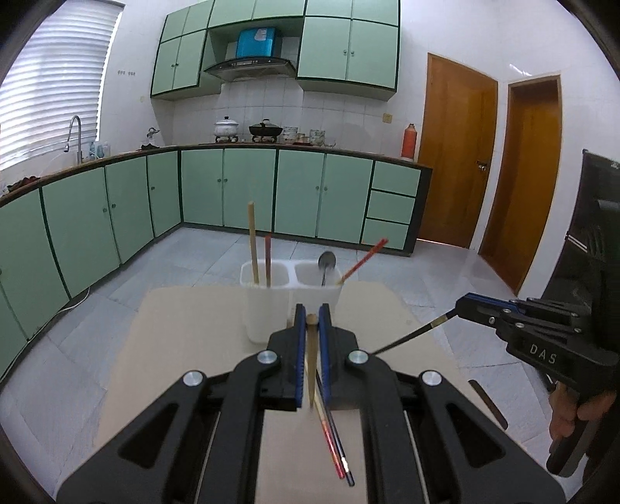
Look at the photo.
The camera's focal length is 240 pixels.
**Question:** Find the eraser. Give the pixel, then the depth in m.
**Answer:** not found

